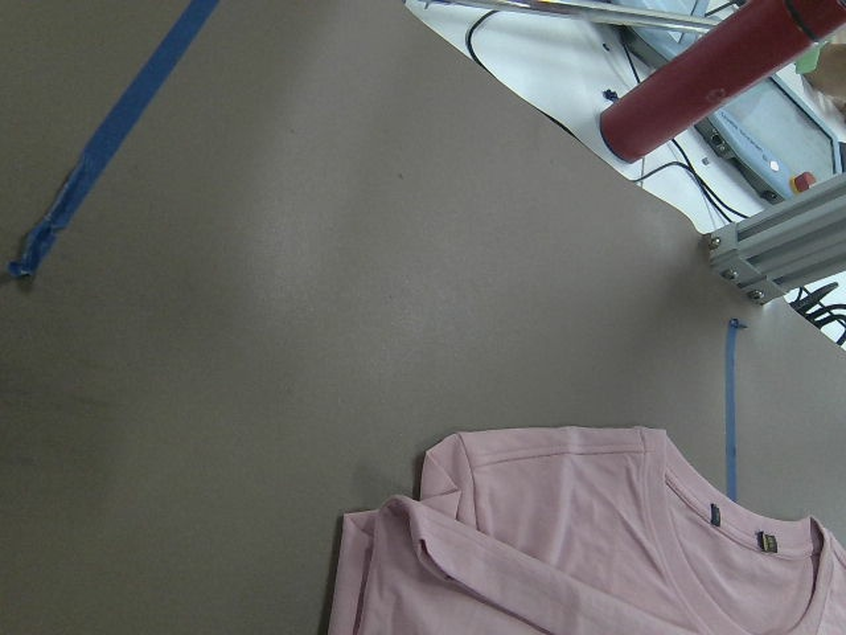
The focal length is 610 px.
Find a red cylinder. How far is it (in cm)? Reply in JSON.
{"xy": [701, 73], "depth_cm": 54.9}
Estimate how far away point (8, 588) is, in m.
0.18
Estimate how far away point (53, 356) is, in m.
0.21
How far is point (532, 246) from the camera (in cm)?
36.5
